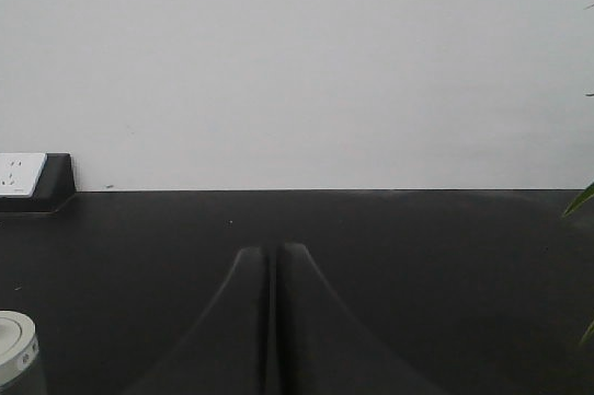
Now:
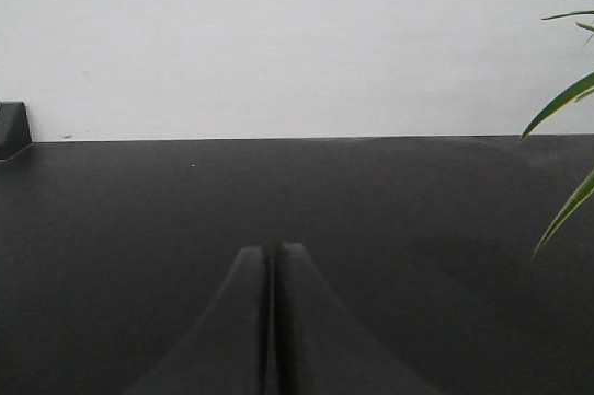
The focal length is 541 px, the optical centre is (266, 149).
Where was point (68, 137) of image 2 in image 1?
[111, 187]
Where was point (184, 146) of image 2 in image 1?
[222, 198]
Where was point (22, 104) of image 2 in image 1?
[68, 155]
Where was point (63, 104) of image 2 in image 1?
[105, 155]
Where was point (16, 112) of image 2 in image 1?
[62, 164]
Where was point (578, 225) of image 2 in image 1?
out of view
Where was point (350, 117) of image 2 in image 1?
[387, 170]
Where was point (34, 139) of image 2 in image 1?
[78, 189]
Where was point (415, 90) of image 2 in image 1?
[454, 143]
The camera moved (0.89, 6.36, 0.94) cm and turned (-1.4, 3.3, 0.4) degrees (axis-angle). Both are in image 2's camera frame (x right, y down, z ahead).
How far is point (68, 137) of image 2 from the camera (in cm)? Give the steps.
Same point in image 1: (111, 187)
Lens distortion: small
Corrected for the turn = (111, 187) rotated by (1.4, -3.3, -0.4) degrees = (77, 176)
Shift in y = 176 - 137 = 39 px
Pixels from centre = 176 - 149 = 27 px
Depth = (focal length * move down - pixels from centre * move ahead) / shift = (541 * 6.36 - 27 * 0.94) / 39 = (3440.76 - 25.38) / 39 = 3415.38 / 39 = 87.6 cm
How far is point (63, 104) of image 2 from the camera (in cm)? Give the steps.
Same point in image 1: (105, 155)
Lens distortion: small
Corrected for the turn = (105, 155) rotated by (1.4, -3.3, -0.4) degrees = (70, 143)
Shift in y = 143 - 104 = 39 px
Pixels from centre = 143 - 149 = -6 px
Depth = (focal length * move down - pixels from centre * move ahead) / shift = (541 * 6.36 - (-6) * 0.94) / 39 = (3440.76 - (-5.64)) / 39 = 3446.4 / 39 = 88.4 cm
